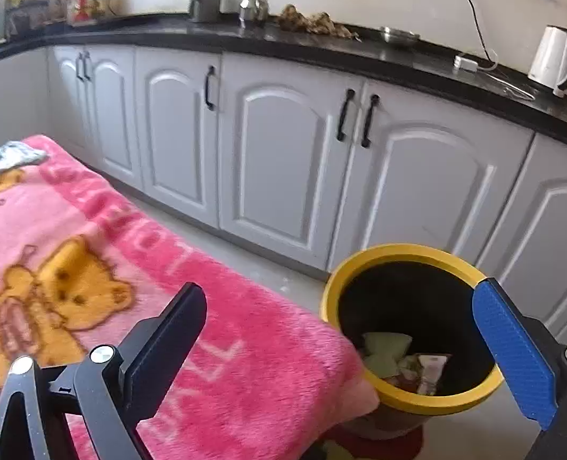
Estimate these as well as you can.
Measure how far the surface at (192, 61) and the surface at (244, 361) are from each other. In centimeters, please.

83 cm

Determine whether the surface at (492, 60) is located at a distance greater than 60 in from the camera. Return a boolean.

false

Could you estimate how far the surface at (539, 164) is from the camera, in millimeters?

532 mm

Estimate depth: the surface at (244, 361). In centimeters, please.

27 cm

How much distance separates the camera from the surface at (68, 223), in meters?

0.38 m

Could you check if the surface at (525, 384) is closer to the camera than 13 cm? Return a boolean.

true

